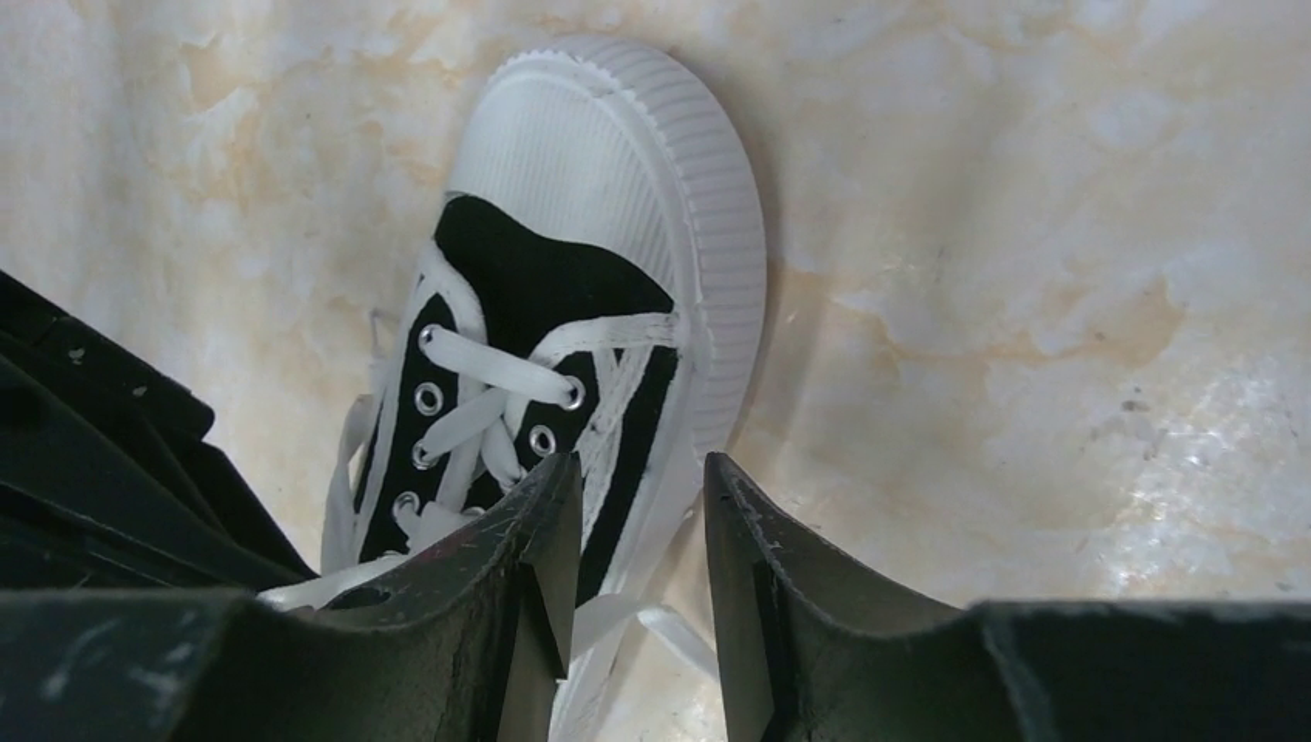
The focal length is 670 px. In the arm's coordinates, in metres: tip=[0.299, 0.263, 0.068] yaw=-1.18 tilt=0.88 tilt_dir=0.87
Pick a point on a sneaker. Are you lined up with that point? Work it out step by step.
Sneaker: at (580, 333)
Going straight down, the gripper lands at: (677, 450)
Gap right in the picture ≈ -0.021 m
Gap up in the picture ≈ 0.029 m
Picture right, in the arm's axes = (cos(yaw), sin(yaw)) = (cos(-1.18), sin(-1.18)) = (0.381, -0.925)
Picture up, in the arm's axes = (-sin(yaw), cos(yaw)) = (0.925, 0.381)
Move = gap right × picture right + gap up × picture up = -0.021 × (0.381, -0.925) + 0.029 × (0.925, 0.381) = (0.019, 0.030) m
Goal = tip + move = (0.299, 0.263) + (0.019, 0.030) = (0.318, 0.293) m
Length of the move = √(0.019² + 0.030²) = 0.036 m
Lined up (within 0.02 m)? 0.036 ≥ 0.02, so no
